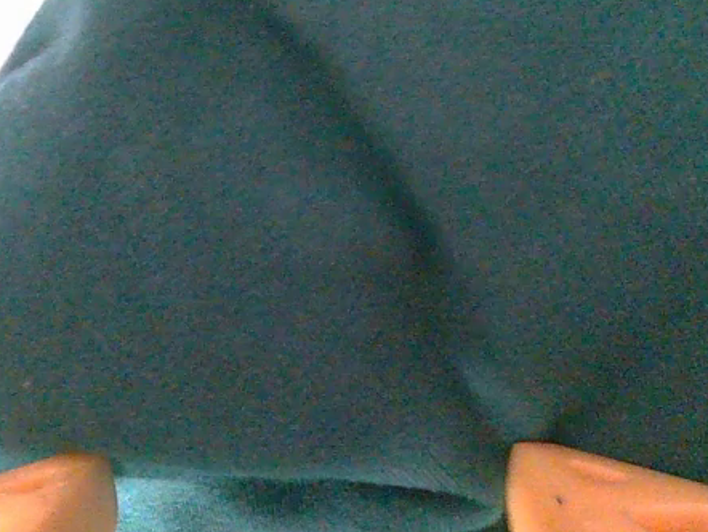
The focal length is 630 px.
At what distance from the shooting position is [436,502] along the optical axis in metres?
0.097

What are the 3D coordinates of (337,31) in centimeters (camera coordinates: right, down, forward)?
(-0.3, -3.5, 9.1)

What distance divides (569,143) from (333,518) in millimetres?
67

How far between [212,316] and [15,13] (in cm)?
8.8

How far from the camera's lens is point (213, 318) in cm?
9.2

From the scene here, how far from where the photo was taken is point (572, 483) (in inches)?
3.14

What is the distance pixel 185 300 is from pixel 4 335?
1.16 inches

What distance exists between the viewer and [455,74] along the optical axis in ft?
0.293

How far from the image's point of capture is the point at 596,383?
0.094 meters

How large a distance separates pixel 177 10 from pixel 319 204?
0.037m

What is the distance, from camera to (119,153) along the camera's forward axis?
91 mm

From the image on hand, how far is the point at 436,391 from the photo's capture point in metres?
0.094

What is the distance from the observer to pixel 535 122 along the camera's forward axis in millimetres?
90

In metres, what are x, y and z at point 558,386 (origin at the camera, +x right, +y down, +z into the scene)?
(0.029, 0.017, 0.094)

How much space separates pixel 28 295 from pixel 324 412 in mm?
49

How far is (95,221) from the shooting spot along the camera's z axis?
92mm

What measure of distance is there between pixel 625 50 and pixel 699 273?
1.29 inches

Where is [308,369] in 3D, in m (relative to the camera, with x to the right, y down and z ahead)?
(-0.007, 0.015, 0.092)
